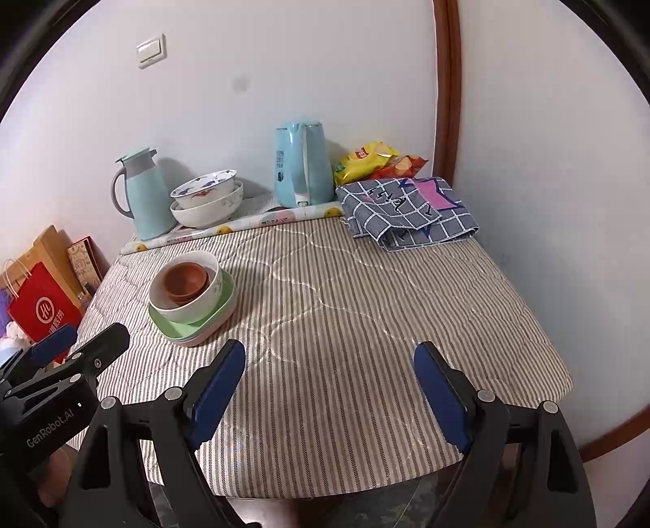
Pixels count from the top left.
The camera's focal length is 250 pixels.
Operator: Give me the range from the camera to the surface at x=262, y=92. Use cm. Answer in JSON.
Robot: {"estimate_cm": 50.3}
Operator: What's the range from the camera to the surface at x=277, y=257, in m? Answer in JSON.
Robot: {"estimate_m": 0.462}
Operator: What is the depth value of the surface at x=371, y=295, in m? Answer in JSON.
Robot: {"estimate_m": 0.381}
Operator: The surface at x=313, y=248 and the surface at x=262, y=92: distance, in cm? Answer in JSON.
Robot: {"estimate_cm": 45.0}
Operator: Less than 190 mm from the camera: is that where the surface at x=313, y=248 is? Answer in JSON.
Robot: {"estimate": false}
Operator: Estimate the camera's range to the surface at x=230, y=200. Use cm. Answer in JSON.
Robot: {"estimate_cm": 51.9}
